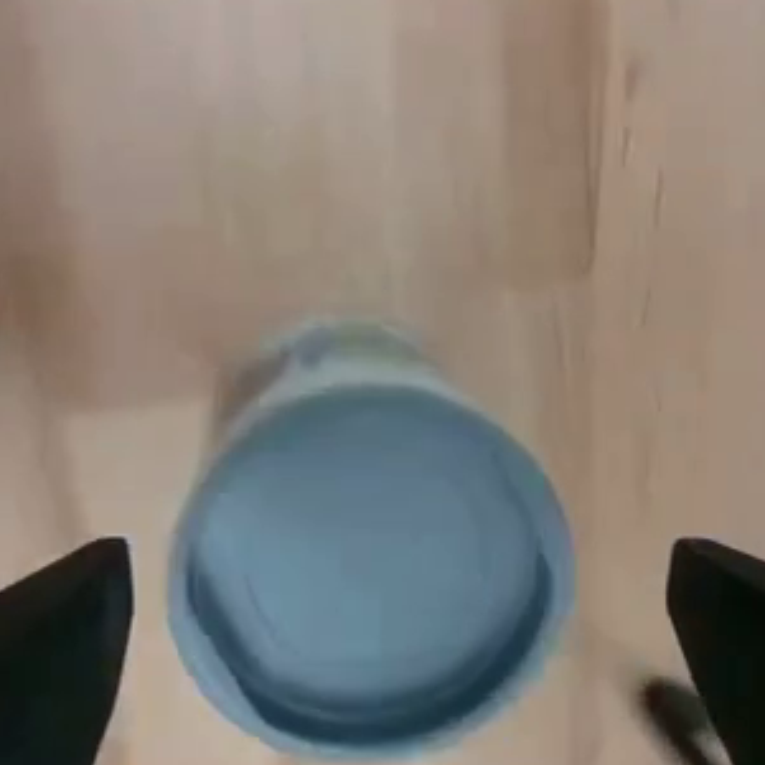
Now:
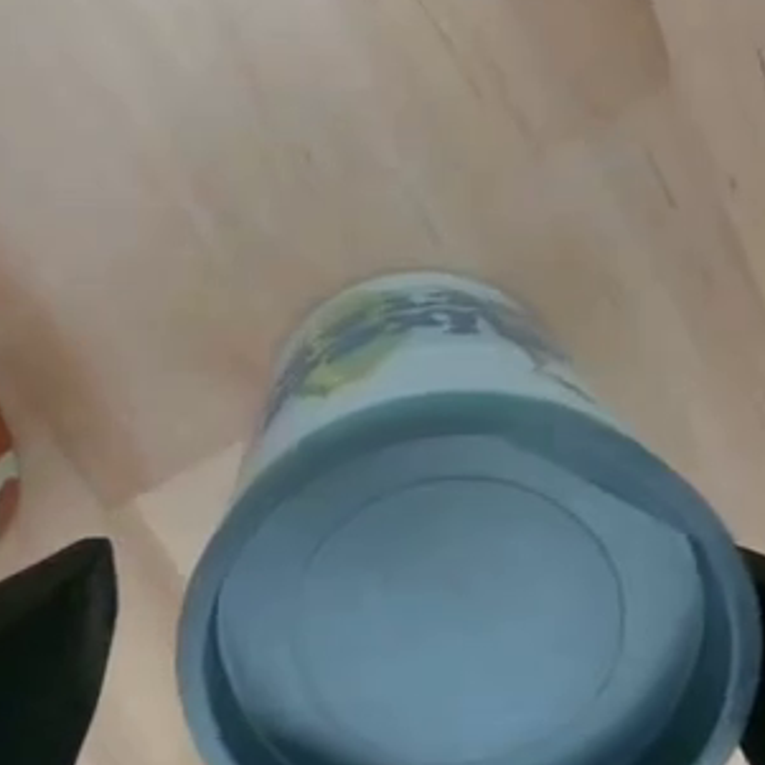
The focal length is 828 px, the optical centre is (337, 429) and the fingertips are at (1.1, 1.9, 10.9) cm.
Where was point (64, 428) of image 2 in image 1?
[40, 336]
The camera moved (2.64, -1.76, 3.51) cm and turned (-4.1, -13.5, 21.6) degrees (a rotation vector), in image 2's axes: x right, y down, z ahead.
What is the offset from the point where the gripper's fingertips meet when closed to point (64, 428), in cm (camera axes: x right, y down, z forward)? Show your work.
Match in image 1: (40, 336)
Lens distortion: small
Corrected for the turn = (40, 336) rotated by (4.1, 13.5, -21.6) degrees = (218, 359)
Shift in x = 218 - 64 = 154 px
Pixels from centre = 218 - 337 = -119 px
Depth = (focal length * move right - pixels from centre * move ahead) / shift = (828 * 2.64 - (-119) * 3.51) / 154 = (2185.92 - (-417.69)) / 154 = 2603.61 / 154 = 16.9 cm
Right of the camera = (x - centre x) * depth / focal length = (64 - 337) * 16.9 / 828 = -5.6 cm
Down from the camera = (y - centre y) * depth / focal length = (428 - 429) * 16.9 / 828 = 0.0 cm
From the fingertips = (right, down, depth) - fingertips = (-5.6, 0.0, 16.9) - (1.1, 1.9, 10.9) = (-6.7, -1.9, 6.0) cm
Would closing now pinch that exact spot? no
